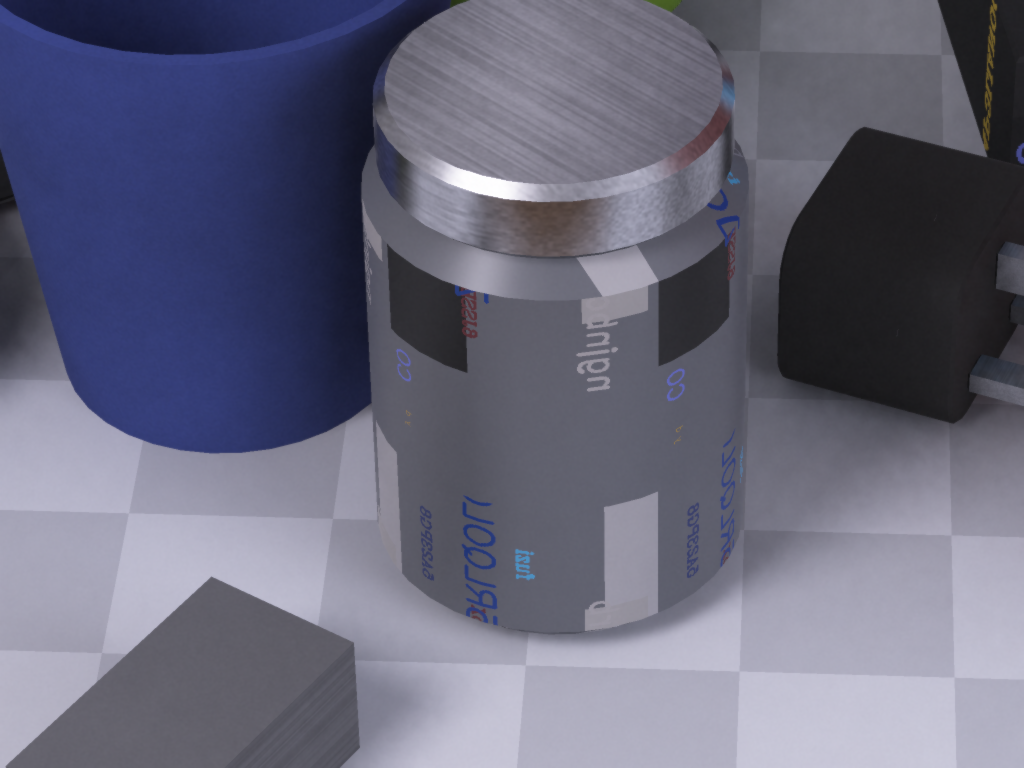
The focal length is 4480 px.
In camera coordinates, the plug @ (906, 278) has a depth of 79.7 centimeters.
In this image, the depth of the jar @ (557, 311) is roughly 72.2 centimeters.
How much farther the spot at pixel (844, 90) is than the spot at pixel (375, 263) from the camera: 15.6 centimeters.
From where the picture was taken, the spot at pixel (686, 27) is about 74.4 centimeters away.
